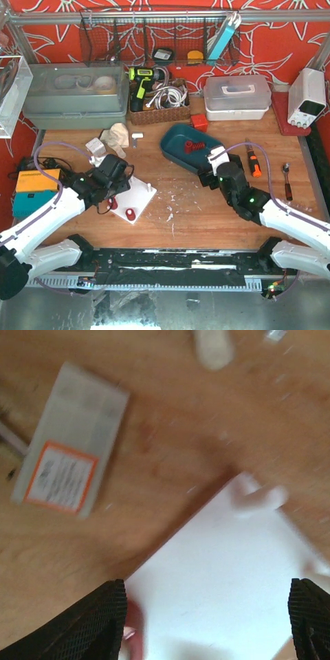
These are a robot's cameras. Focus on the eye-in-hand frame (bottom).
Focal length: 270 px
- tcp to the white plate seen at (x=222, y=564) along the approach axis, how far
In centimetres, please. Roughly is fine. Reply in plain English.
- Ignoring sideways offset, the white plate seen at (x=222, y=564) is ahead of the fingertips along the gripper's pointing direction by 9 centimetres.
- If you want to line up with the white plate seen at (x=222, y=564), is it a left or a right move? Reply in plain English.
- From the hand's current position, the white plate seen at (x=222, y=564) is to the right.
